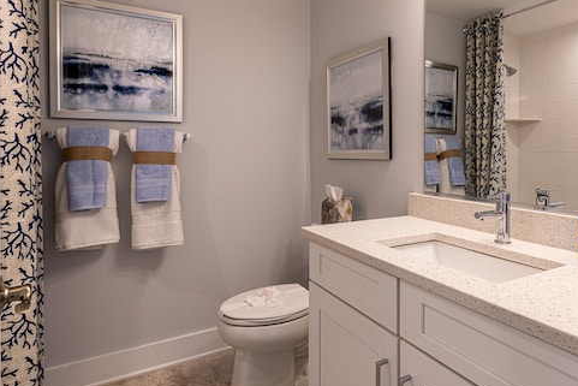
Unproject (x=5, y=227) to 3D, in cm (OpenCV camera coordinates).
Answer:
(-102, 13, 151)

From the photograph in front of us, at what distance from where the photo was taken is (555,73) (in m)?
1.22

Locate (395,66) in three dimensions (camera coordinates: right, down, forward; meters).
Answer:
(0.53, -0.62, 1.92)

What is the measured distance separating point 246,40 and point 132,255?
145 centimetres

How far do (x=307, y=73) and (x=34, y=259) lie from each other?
1878 millimetres

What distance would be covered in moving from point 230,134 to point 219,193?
368 mm

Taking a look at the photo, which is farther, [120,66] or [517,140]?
[120,66]

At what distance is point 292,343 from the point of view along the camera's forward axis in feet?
5.95

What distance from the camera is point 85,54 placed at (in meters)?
2.12

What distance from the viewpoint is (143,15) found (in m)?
2.23

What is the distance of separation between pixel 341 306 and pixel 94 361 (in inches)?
62.8

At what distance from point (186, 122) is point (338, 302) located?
1506mm

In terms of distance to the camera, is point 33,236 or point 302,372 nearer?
point 33,236

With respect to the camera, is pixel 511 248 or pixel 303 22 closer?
pixel 511 248

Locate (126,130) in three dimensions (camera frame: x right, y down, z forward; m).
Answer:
(-0.87, -0.33, 2.22)

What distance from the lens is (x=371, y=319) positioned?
1124mm

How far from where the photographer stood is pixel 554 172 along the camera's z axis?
1.24 metres

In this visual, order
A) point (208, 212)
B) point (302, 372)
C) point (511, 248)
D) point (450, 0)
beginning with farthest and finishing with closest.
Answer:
1. point (208, 212)
2. point (302, 372)
3. point (450, 0)
4. point (511, 248)

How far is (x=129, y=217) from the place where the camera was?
225cm

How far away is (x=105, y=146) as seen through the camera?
2048mm

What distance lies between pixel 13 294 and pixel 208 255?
5.71 feet

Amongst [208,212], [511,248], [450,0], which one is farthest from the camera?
[208,212]

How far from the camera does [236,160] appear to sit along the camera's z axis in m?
2.50
